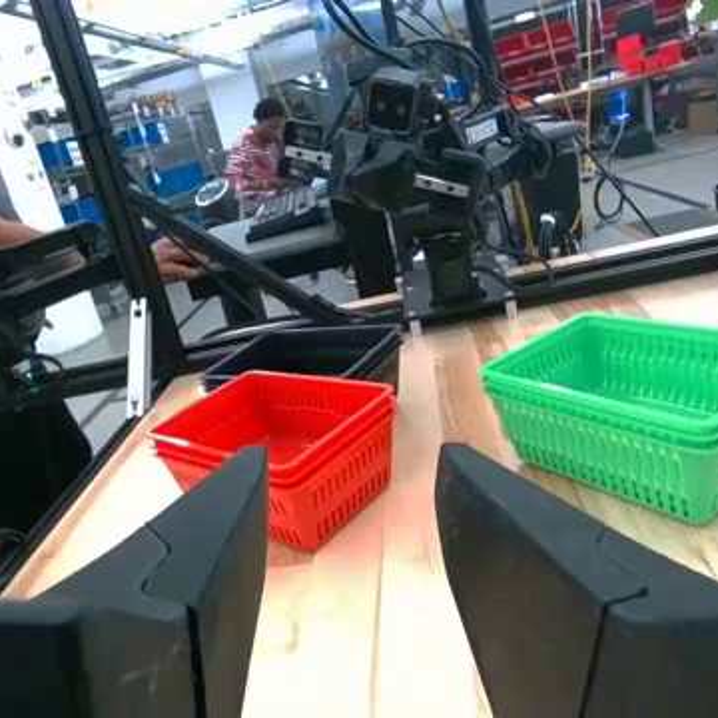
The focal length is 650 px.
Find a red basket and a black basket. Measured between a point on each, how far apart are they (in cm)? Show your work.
Red basket: at (318, 417), depth ≈ 52.2 cm
Black basket: at (306, 346), depth ≈ 68.8 cm
Offset across the image ≈ 6.2 cm
Depth offset = 68.8 - 52.2 = 16.6 cm
Distance = √(offset across the image² + depth offset²) = √(6.2² + 16.6²) = 17.7 cm
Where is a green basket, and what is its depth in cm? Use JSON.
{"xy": [633, 425], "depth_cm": 33.3}
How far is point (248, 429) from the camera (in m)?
0.57
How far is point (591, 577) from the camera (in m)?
0.06
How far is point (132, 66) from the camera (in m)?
3.69
